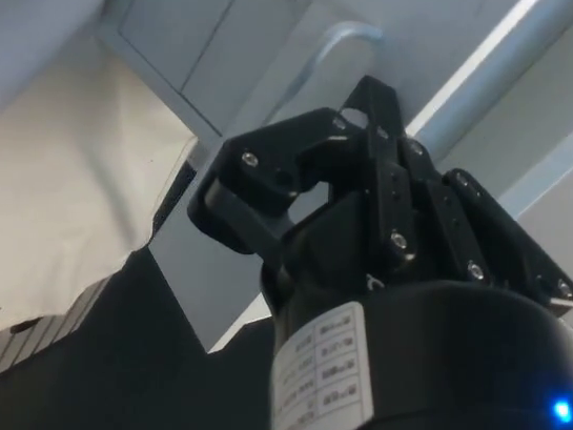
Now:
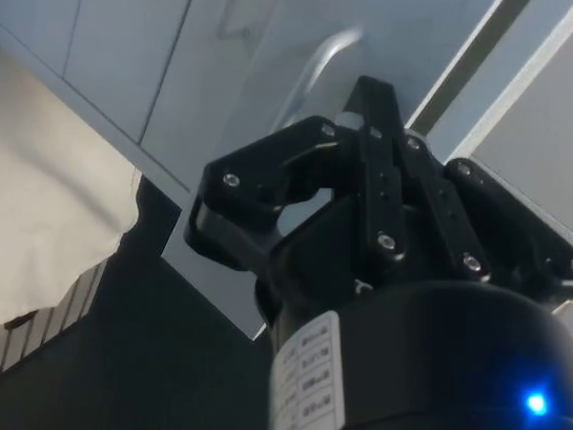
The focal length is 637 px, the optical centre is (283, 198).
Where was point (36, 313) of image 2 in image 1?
[39, 321]
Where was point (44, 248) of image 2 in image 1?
[70, 254]
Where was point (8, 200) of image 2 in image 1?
[61, 201]
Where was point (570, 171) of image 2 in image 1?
[544, 241]
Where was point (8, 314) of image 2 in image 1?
[21, 317]
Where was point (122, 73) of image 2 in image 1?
[243, 93]
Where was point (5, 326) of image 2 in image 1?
[11, 329]
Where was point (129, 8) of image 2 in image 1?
[265, 40]
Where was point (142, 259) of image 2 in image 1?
[139, 280]
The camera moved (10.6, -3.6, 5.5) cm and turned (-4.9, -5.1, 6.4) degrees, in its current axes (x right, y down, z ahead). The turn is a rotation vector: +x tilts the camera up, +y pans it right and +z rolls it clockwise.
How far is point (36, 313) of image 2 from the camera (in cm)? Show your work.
Same point in image 1: (39, 321)
Lens distortion: small
Without the rotation = (39, 321) rotated by (4.9, 5.1, -6.4) degrees = (116, 285)
Parallax in x = 116 - 36 = 80 px
Pixels from centre = 116 - 283 = -167 px
Depth = (focal length · move right - pixels from centre · move ahead) / parallax = (637 · 10.6 - (-167) · 5.5) / 80 = (6752.2 - (-918.5)) / 80 = 7670.7 / 80 = 95.9 cm
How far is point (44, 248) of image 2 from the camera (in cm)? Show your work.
Same point in image 1: (70, 254)
Lens distortion: small
Without the rotation = (70, 254) rotated by (4.9, 5.1, -6.4) degrees = (137, 218)
Parallax in x = 137 - 44 = 93 px
Pixels from centre = 137 - 283 = -146 px
Depth = (focal length · move right - pixels from centre · move ahead) / parallax = (637 · 10.6 - (-146) · 5.5) / 93 = (6752.2 - (-803)) / 93 = 7555.2 / 93 = 81.2 cm
